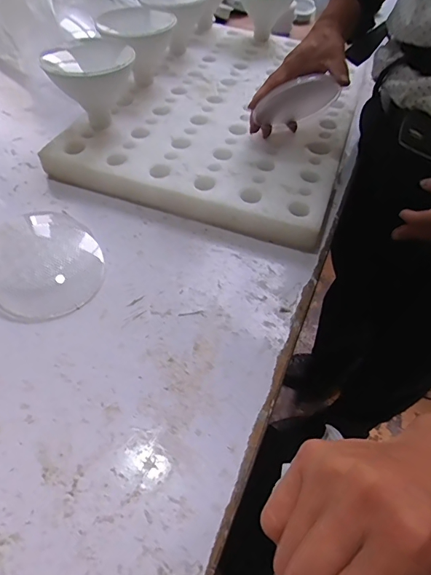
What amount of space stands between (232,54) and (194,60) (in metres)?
0.08

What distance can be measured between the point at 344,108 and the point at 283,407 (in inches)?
31.49

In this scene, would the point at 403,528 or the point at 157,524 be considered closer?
the point at 403,528

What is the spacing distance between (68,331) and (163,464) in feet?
0.51

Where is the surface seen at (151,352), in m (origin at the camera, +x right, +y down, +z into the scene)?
(-0.061, 0.061, 0.384)

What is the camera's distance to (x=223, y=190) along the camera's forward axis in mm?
490

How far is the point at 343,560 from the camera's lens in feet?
0.47

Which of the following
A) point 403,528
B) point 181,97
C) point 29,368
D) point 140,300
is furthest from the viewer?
point 181,97

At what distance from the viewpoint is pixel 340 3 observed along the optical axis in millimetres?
529

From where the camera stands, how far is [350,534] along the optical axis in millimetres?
146

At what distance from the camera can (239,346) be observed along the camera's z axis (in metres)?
0.40

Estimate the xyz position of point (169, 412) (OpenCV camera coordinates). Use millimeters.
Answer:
(-39, 107, 348)

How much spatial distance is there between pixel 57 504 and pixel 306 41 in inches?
22.15

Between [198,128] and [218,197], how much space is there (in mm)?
157

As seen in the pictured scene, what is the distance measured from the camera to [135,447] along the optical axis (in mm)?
328

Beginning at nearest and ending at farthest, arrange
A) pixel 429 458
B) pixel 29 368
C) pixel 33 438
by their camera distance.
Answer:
pixel 429 458 < pixel 33 438 < pixel 29 368

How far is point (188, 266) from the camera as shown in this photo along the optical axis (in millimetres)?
455

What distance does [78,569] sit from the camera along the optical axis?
27.5 cm

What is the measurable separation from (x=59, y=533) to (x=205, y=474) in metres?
0.11

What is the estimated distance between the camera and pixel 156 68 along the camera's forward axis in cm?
65.6

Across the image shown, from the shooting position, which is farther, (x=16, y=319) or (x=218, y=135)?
(x=218, y=135)

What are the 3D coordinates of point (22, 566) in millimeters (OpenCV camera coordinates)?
(-130, 188, 274)

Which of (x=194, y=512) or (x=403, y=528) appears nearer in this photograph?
(x=403, y=528)
